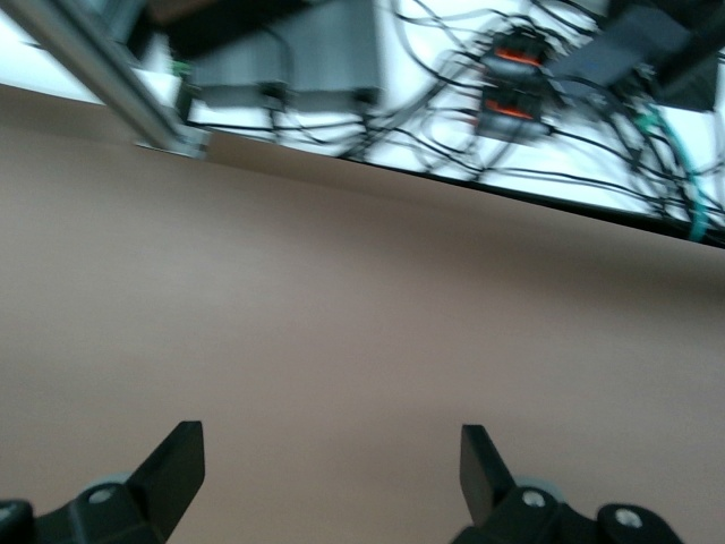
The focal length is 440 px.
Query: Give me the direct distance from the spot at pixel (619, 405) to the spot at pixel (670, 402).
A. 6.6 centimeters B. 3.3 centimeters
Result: A.
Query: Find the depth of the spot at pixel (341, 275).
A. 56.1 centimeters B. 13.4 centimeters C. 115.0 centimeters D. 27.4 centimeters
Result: A.
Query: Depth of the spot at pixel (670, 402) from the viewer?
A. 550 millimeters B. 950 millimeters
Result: A.
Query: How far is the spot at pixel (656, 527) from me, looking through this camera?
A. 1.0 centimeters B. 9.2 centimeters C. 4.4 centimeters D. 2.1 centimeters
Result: B.
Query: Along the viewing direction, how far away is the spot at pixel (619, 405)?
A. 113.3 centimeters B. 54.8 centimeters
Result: B.
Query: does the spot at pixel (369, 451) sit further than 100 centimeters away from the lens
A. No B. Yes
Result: A.
